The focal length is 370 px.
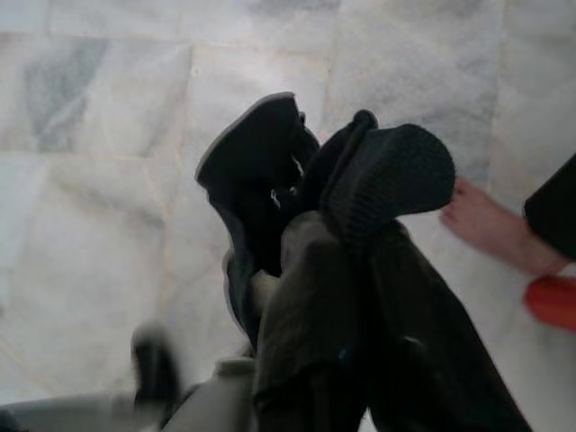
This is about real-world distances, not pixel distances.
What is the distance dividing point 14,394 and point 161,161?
48.0cm

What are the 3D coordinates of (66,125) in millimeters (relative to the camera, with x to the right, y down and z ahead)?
(-423, -166, 691)

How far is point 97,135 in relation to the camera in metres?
0.682

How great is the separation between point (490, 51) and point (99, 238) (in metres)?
0.795

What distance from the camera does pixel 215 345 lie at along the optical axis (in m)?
0.616

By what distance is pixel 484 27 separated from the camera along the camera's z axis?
667mm

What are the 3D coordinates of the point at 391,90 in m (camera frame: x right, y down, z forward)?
(0.187, -0.218, 0.645)

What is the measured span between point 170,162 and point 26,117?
309mm

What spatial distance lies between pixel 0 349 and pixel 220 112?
22.81 inches

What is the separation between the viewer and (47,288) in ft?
2.140

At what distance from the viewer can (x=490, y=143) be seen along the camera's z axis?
62.7cm

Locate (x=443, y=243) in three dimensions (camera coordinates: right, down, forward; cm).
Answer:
(26.5, 5.3, 60.8)

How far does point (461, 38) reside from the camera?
665 millimetres

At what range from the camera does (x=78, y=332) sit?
63.8 cm

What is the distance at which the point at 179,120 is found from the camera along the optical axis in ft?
2.205

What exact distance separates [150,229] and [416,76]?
55.1 centimetres

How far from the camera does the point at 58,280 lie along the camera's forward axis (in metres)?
0.652

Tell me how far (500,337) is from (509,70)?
18.47 inches
